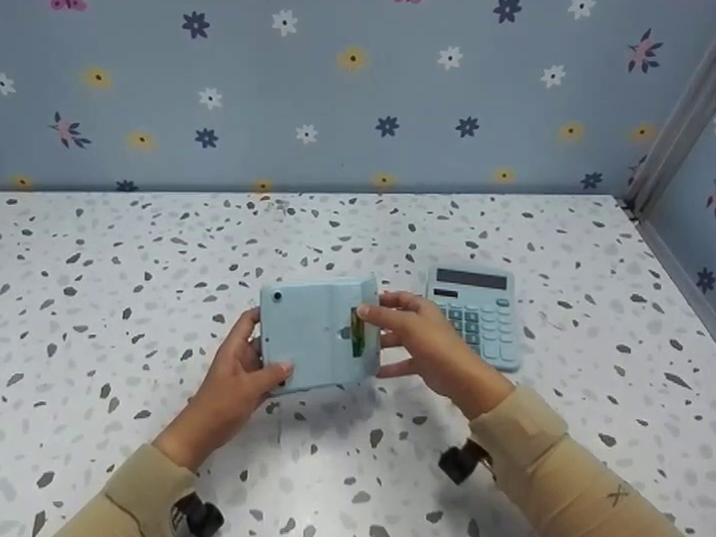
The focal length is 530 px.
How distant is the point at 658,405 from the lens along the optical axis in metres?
0.70

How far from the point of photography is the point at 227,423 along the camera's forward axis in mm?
500

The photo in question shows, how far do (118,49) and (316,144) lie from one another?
0.33 m

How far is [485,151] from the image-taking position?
3.020 ft

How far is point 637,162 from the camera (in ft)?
3.19

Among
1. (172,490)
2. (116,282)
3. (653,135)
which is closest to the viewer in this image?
(172,490)

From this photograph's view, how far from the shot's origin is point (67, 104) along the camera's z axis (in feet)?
2.52

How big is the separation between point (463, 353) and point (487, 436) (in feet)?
0.25

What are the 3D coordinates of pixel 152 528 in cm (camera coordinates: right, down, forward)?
(-17.9, 22.7, 45.4)

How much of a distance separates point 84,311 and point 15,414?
0.16m

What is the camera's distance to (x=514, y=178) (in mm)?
966

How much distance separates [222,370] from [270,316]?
0.240 feet

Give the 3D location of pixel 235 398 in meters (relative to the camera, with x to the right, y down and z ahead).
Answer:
(-0.118, 0.124, 0.500)

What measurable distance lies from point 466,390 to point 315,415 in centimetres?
20.2

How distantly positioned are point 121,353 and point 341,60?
1.688ft

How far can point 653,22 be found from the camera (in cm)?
78.6

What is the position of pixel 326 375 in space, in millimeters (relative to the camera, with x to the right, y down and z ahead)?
(-35, 115, 574)

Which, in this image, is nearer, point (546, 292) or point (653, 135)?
point (546, 292)

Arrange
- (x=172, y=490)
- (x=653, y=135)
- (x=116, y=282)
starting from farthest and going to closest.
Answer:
(x=653, y=135) → (x=116, y=282) → (x=172, y=490)

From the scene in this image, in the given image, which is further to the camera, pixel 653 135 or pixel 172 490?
pixel 653 135

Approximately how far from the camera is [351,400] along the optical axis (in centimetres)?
65.0

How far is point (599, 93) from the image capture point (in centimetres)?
85.9
